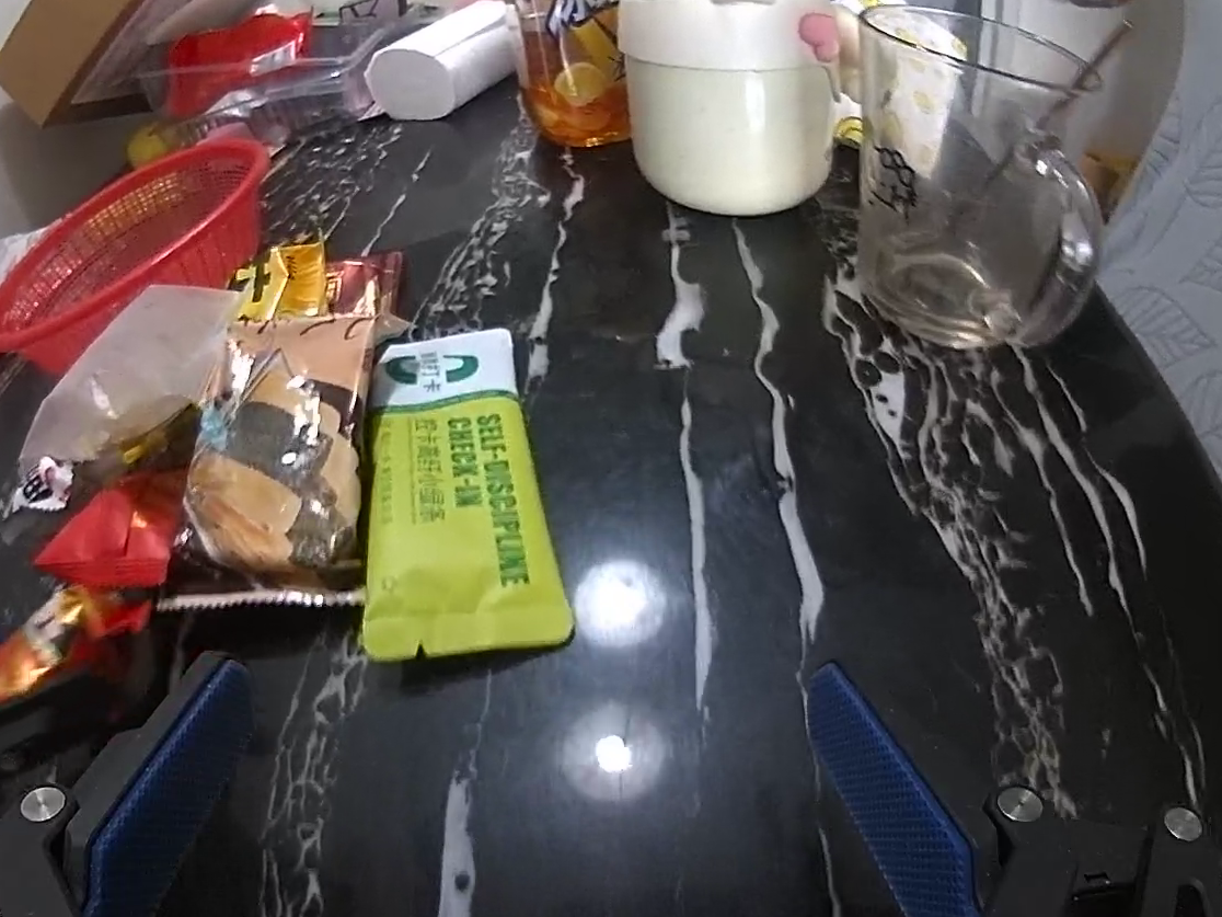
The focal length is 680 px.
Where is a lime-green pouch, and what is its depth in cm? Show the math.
Location: (459, 503)
Opposite edges: (368, 504), (539, 486)
Span in the image = √((539 - 368)² + (504 - 486)²) = 172 px
Physical span ≈ 4.9 cm
Depth = focal length · physical span / span in the image = 680 · 4.9 / 172 = 19.4 cm
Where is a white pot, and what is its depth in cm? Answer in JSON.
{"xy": [733, 76], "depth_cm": 22.4}
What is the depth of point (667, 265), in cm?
26.8
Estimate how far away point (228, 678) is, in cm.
9.9
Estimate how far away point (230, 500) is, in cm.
18.1
